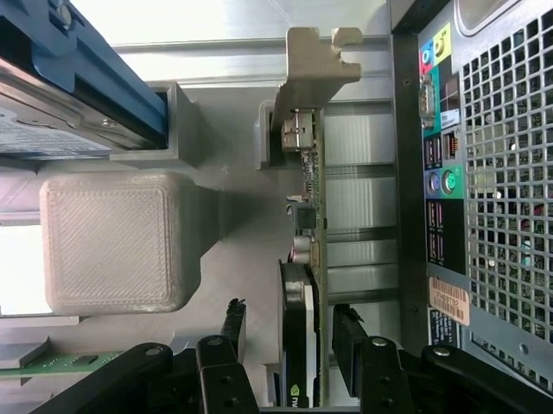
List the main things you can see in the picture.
Graphics card, computer case, translucent plastic block, blue boxy object, green circuit board, black gripper fingers

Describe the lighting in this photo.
The lighting is bright and uneven, with a washed-out white patch at the left edge.

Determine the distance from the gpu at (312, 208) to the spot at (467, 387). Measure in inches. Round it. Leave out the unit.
3

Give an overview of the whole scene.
A top-down view shows a grey work surface with computer parts on it. A graphics card stands on edge between two black gripper fingers, with a pale translucent block and a blue boxy object to its left. On the right is a metal computer case with colourful rear ports and a mesh grille.

